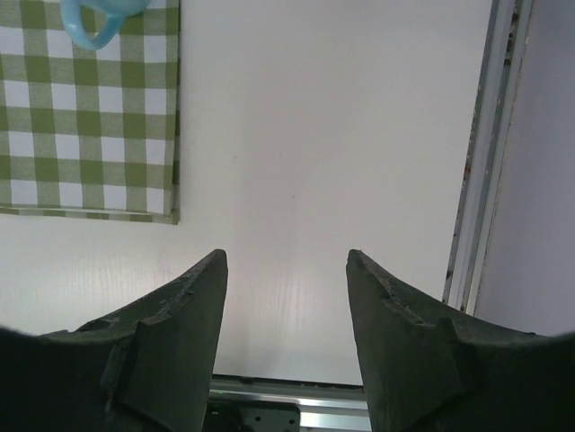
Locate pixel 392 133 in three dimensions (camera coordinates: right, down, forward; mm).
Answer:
(104, -84, 358)

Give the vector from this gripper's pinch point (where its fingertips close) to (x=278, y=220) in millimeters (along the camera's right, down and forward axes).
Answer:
(-11, -12, 226)

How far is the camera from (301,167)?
365 mm

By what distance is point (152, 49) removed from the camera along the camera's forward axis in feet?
1.13

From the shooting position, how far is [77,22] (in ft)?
0.83

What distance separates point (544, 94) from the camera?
340 mm

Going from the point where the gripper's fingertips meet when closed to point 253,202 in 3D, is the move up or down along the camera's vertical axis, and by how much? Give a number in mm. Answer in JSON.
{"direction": "up", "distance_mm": 31}

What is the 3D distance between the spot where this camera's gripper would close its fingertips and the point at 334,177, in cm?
23.0

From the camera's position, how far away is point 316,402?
1.361 feet

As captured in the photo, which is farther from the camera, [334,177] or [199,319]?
[334,177]

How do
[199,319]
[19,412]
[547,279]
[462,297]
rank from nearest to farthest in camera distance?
[19,412]
[199,319]
[547,279]
[462,297]

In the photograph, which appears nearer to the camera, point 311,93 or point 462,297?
point 311,93

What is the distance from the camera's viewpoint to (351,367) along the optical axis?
1.337 feet

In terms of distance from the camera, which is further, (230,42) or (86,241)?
(86,241)

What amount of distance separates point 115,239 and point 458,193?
0.37 m

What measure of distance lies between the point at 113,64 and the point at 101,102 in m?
0.04

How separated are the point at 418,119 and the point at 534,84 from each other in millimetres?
122

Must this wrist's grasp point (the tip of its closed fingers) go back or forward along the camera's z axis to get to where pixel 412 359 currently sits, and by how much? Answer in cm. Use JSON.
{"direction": "back", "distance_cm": 7.7}

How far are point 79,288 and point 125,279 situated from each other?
2.17 inches

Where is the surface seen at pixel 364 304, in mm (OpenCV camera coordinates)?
(24, 29, 115)

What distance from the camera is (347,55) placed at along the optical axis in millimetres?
345

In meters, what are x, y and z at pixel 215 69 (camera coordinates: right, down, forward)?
(-0.075, -0.145, 0.348)

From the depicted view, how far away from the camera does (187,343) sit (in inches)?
3.45

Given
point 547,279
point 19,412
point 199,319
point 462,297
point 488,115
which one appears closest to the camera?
point 19,412

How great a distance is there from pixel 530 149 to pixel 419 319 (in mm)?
363

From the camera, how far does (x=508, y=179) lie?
1.244 feet

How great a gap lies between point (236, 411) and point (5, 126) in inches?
15.70
